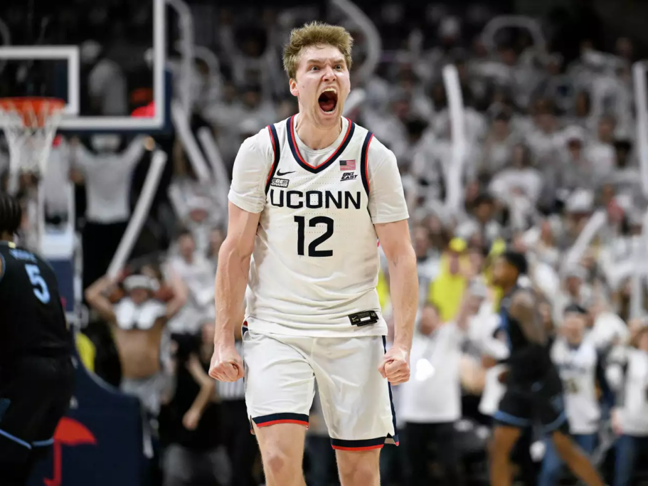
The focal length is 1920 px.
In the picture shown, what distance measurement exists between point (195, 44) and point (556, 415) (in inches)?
775

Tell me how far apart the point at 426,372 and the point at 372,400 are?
14.0 feet

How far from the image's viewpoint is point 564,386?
702 inches

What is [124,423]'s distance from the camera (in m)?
15.4

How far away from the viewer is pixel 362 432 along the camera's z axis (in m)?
8.46

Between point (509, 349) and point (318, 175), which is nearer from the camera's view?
point (318, 175)

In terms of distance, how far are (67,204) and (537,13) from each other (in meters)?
18.3

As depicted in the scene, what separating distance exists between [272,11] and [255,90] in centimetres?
487

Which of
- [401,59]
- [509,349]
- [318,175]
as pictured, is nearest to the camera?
[318,175]

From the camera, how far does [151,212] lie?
25.3 m

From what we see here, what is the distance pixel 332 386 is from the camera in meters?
8.54

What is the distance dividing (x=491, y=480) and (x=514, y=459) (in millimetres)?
1014

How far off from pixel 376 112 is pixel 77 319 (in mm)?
14286

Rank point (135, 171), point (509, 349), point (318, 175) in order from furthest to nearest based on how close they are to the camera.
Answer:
point (135, 171) > point (509, 349) > point (318, 175)

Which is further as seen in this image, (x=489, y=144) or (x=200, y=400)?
(x=489, y=144)

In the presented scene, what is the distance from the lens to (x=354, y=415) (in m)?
8.46

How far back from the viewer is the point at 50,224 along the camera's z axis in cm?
1909

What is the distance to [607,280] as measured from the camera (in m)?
22.8

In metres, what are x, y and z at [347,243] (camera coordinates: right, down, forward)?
(0.11, 0.00, 8.61)

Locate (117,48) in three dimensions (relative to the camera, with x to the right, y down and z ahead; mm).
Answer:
(-2052, -1931, 19100)

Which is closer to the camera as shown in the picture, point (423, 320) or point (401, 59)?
point (423, 320)

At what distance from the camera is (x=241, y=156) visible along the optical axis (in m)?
8.59

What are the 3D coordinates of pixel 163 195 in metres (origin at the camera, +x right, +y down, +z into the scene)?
(-2.12, -0.63, 25.43)
